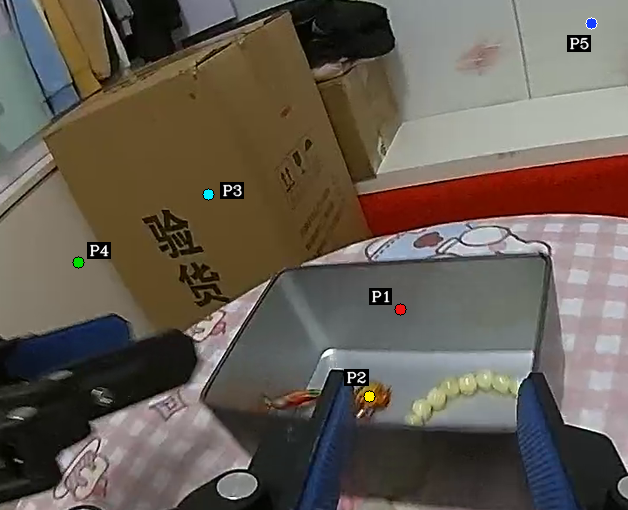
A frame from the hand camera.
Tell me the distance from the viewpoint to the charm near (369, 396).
27.6 cm
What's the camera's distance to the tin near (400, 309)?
27.5 cm
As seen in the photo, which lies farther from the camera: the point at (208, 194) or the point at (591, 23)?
The point at (591, 23)
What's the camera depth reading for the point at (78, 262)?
104.8 cm
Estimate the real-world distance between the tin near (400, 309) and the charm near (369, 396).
4.9 cm
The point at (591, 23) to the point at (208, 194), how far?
99.3 cm
